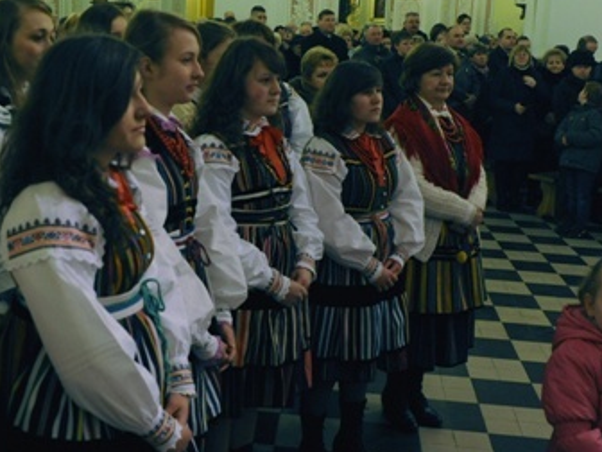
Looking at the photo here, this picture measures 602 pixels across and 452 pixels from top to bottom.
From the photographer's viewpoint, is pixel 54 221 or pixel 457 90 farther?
pixel 457 90

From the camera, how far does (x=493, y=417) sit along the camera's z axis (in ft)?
13.9

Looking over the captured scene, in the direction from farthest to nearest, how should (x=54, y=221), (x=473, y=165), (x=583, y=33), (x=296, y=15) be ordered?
(x=296, y=15) > (x=583, y=33) > (x=473, y=165) > (x=54, y=221)

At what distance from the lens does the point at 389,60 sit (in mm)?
8153

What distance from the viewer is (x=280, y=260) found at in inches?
123

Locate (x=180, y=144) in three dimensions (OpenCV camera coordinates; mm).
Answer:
(-376, -253, 2559)

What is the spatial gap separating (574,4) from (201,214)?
8513 mm

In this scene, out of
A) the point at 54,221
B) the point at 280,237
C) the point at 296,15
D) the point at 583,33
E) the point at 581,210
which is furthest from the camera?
the point at 296,15

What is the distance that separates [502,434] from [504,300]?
7.10 ft

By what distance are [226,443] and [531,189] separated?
709 centimetres

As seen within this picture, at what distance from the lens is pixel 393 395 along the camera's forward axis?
159 inches

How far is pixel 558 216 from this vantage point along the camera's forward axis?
838 centimetres

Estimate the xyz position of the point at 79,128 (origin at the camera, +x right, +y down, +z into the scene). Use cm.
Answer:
(-49, -22, 182)

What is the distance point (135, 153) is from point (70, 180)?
0.76ft

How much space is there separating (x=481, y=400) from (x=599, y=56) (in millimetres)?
6875

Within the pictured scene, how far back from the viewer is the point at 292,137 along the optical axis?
3859 millimetres

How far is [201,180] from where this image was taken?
2718 millimetres

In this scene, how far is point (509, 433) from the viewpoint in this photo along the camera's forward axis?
4090mm

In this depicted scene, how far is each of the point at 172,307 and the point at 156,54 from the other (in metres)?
0.88

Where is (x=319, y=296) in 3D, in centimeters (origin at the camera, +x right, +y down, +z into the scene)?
(7, 28, 337)

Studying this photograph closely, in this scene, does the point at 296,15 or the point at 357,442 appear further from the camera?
the point at 296,15

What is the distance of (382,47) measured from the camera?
9.02 m

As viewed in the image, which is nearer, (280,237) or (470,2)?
(280,237)
